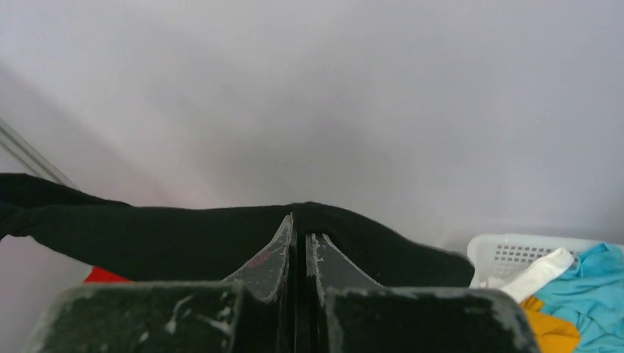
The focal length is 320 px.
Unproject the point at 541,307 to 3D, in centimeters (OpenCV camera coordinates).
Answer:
(35.5, 19.8, 48.5)

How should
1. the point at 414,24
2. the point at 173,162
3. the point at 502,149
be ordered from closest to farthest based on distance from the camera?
the point at 414,24
the point at 502,149
the point at 173,162

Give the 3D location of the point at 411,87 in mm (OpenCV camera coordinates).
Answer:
(132, -121, 423)

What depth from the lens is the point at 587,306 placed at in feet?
1.54

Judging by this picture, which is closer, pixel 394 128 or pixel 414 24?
pixel 414 24

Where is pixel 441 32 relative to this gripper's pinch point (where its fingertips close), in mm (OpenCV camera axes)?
(154, -190, 218)

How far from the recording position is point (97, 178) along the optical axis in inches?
28.89

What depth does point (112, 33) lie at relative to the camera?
1.489 ft

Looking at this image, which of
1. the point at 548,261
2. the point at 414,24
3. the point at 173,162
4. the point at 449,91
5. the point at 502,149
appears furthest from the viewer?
the point at 173,162

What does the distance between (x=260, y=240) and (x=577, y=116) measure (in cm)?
45.1

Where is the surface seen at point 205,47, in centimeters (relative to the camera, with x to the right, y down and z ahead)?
(-14.9, -18.3, 44.1)

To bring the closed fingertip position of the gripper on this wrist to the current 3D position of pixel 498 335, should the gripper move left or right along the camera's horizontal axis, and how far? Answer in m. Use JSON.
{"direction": "right", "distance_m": 0.022}

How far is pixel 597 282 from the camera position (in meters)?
0.48

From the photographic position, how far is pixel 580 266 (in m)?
0.50

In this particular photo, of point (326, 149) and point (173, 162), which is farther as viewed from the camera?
point (173, 162)

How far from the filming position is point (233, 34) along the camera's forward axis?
1.377ft

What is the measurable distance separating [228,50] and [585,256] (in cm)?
63.5

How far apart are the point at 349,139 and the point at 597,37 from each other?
1.021ft

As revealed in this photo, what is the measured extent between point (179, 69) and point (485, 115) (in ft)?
1.46

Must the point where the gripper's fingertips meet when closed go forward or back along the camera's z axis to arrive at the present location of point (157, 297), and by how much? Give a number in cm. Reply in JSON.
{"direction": "back", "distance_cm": 11.6}

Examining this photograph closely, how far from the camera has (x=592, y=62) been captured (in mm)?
357

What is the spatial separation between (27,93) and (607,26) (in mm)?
870

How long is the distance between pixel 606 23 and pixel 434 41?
168 millimetres

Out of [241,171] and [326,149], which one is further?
[241,171]

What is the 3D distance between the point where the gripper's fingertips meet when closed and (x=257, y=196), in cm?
52.1

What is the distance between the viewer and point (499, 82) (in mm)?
394

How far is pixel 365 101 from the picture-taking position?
451 mm
